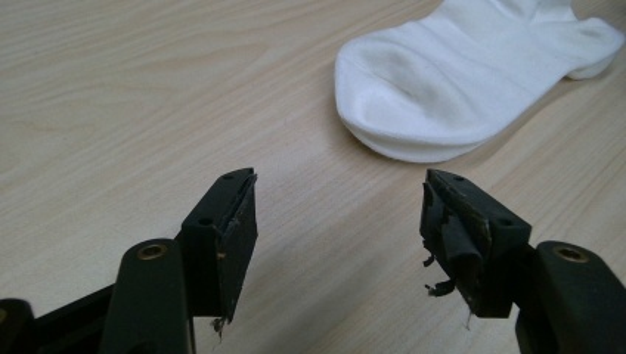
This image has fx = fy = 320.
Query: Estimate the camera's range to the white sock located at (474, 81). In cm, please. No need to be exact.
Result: 17 centimetres.
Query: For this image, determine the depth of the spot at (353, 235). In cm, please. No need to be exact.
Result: 13 centimetres.
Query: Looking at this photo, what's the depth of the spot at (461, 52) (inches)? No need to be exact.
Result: 7 inches.
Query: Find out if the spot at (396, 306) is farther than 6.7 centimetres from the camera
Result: Yes.
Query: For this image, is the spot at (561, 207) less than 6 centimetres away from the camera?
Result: No.
